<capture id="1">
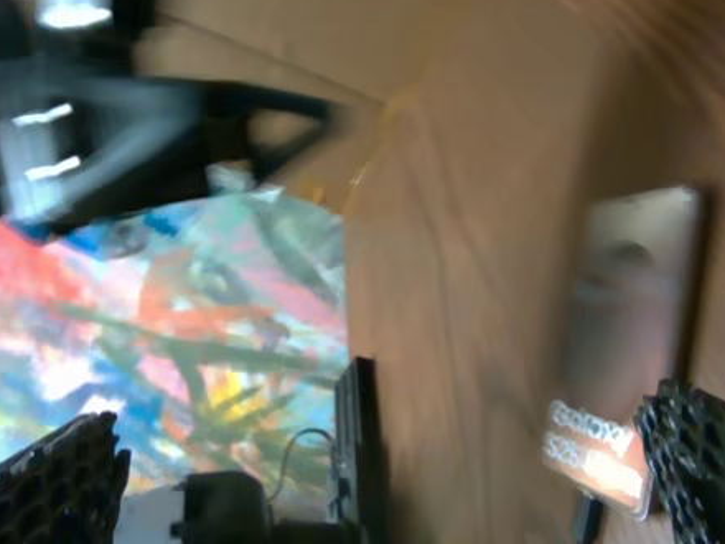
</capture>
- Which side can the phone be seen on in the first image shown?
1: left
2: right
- 2: right
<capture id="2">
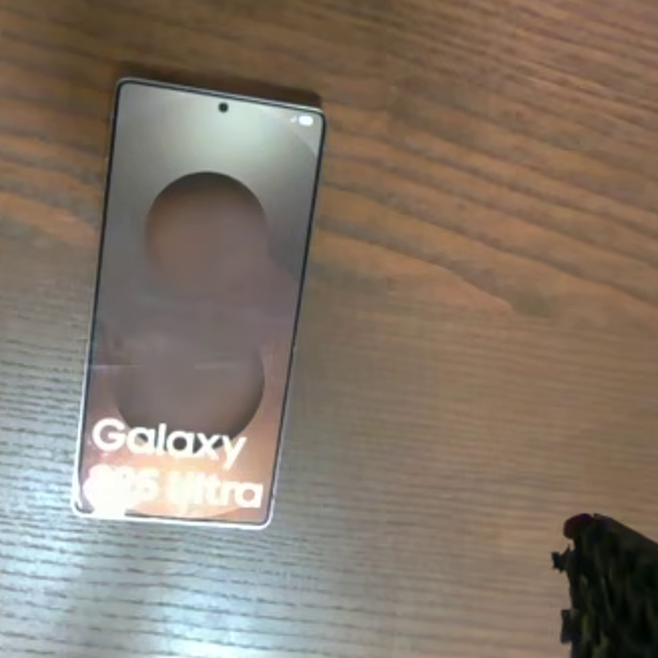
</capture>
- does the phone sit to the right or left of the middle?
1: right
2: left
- 2: left
